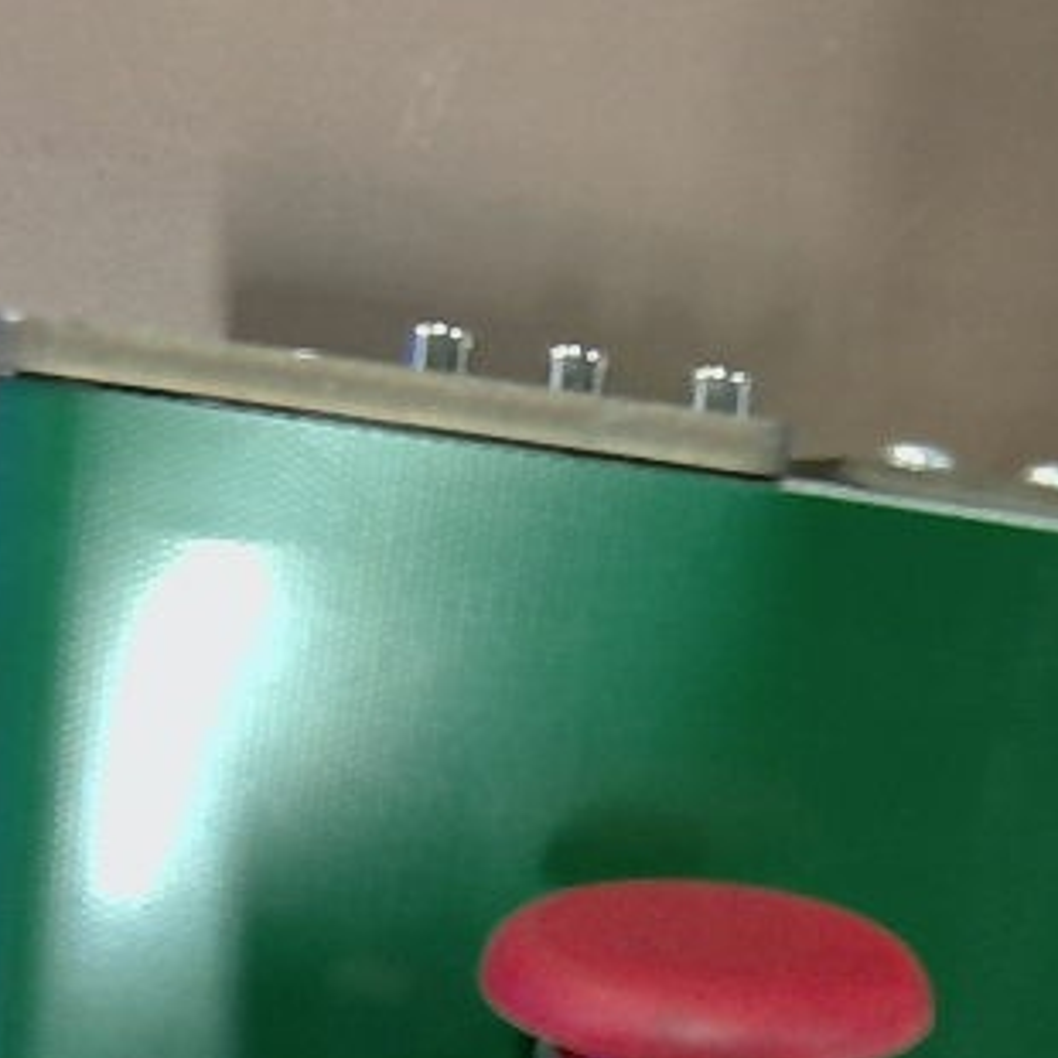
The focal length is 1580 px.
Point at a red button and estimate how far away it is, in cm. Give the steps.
Pixel: (694, 998)
Endpoints: (481, 986), (931, 1011)
Span in pixels = √((931 - 481)² + (1011 - 986)²) = 451 px
Physical span ≈ 4.1 cm
Depth = focal length × physical span / span in pixels = 1580 × 4.1 / 451 = 14.4 cm
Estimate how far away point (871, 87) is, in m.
0.215
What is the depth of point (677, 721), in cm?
16.1
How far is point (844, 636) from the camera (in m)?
0.159
